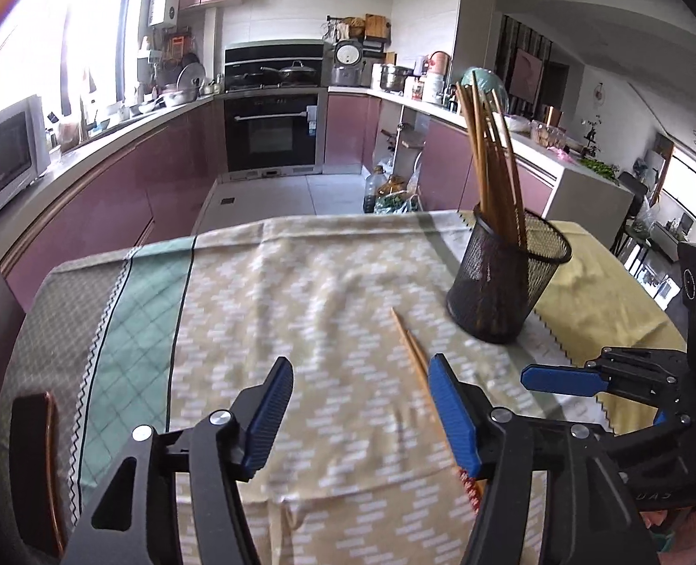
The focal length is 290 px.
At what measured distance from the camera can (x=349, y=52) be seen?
1976 mm

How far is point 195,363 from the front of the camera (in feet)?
0.623

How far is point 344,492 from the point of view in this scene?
134 millimetres

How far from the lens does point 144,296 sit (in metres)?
0.233

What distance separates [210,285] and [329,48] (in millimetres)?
2734

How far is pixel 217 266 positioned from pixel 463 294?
239 mm

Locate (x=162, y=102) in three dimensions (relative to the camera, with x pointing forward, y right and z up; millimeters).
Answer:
(1222, -1162, 1120)

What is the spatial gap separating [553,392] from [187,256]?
1.156 ft

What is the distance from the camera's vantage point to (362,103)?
6.613 feet

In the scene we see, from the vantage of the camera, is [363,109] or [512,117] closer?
[512,117]

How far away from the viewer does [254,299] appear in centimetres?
24.4

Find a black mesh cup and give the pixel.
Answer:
(505, 285)

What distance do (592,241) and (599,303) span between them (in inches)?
8.88

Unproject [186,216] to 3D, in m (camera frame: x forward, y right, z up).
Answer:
(1.375, -0.898, 0.365)

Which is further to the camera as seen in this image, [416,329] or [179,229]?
[179,229]

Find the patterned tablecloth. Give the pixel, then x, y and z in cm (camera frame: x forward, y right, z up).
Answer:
(274,313), at (23.5, -6.3, -2.6)

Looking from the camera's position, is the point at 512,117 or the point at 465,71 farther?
the point at 465,71

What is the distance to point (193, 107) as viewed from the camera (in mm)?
1301

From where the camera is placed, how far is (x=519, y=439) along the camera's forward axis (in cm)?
6.1
